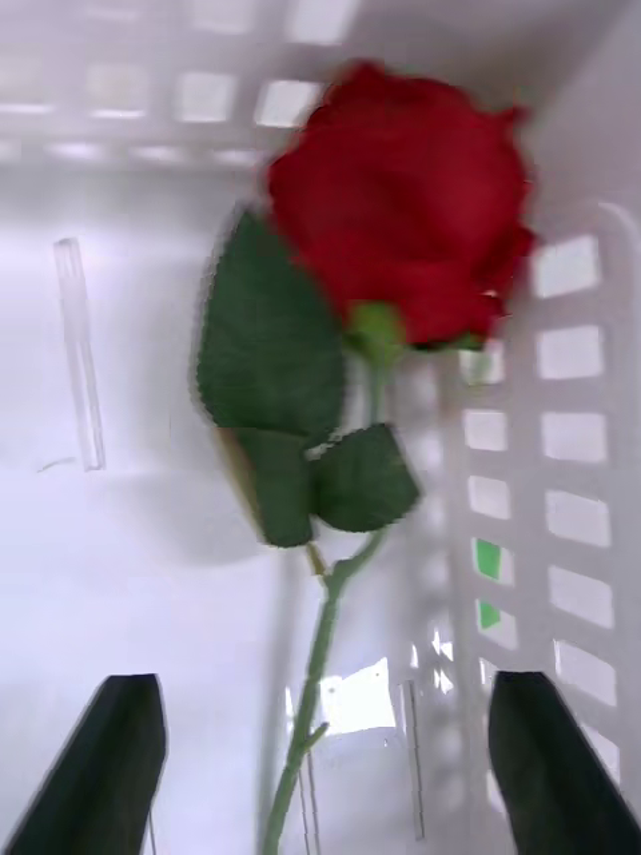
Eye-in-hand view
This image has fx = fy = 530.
Q1. In the camera's frame, with x right, y down, z forward, what is the (x, y, z) position of the big leaf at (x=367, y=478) in centimeters?
A1. (1.7, 1.6, 16.6)

Q2. What is the position of the red rose in centimeters, measured from the camera along the axes x right, y down, z forward?
A2. (2.7, -5.7, 13.0)

